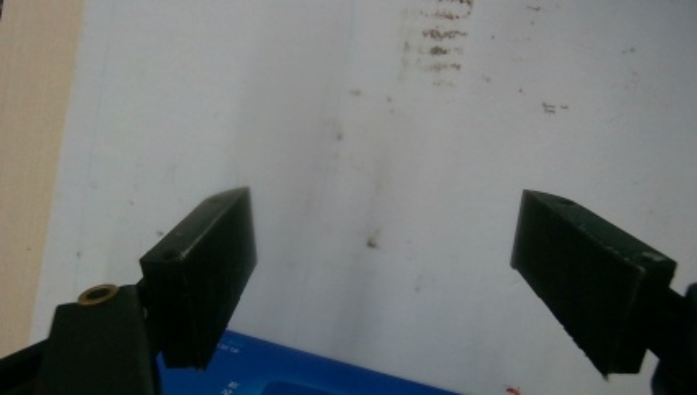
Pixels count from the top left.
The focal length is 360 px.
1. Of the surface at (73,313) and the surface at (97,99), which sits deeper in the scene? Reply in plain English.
Comparing how far the surface at (73,313) and the surface at (97,99) are from the camera, the farther is the surface at (97,99).
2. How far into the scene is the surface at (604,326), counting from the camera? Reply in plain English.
The image puts the surface at (604,326) at a depth of 7 centimeters.
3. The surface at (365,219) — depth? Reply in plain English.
Relative to the camera, the surface at (365,219) sits at a depth of 24 centimeters.
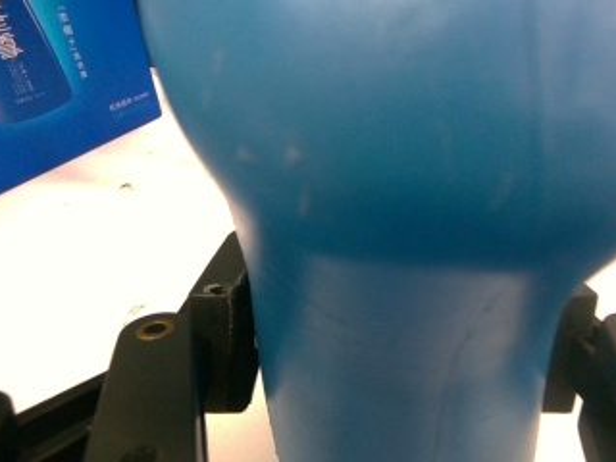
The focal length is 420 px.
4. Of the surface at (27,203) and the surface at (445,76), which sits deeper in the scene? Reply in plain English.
Comparing how far the surface at (27,203) and the surface at (445,76) are from the camera, the farther is the surface at (27,203).
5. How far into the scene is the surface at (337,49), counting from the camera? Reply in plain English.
The image puts the surface at (337,49) at a depth of 4 centimeters.
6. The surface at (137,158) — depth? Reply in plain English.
Relative to the camera, the surface at (137,158) sits at a depth of 37 centimeters.
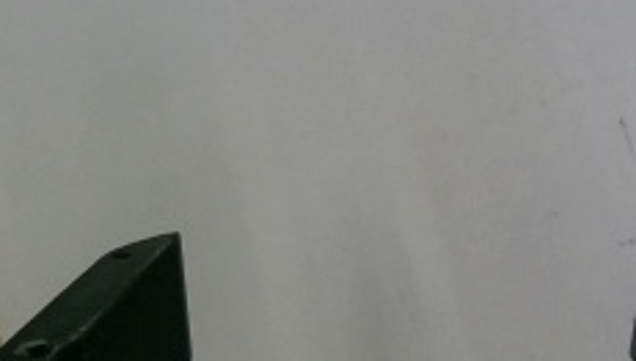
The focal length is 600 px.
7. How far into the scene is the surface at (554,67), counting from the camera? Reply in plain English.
The image puts the surface at (554,67) at a depth of 23 centimeters.
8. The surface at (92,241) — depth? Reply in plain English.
Relative to the camera, the surface at (92,241) sits at a depth of 22 centimeters.
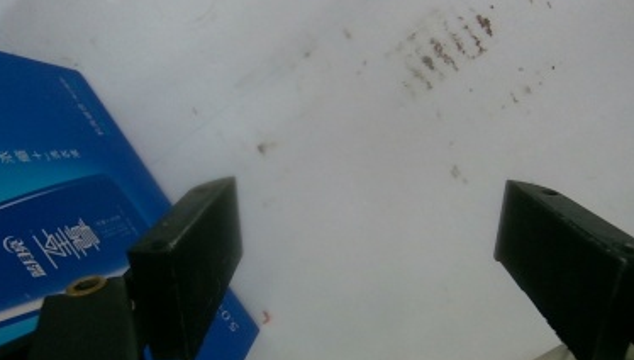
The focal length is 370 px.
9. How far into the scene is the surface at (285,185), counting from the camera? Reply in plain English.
The image puts the surface at (285,185) at a depth of 28 centimeters.
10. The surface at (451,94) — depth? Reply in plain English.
Relative to the camera, the surface at (451,94) sits at a depth of 26 centimeters.
